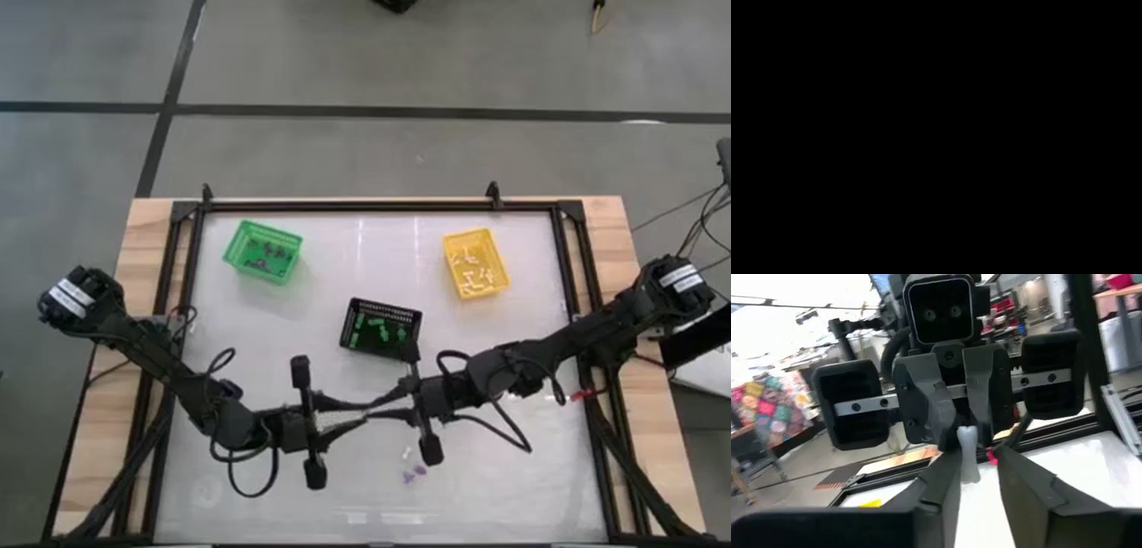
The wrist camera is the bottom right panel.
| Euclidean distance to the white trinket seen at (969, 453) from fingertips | 0.9 centimeters. |
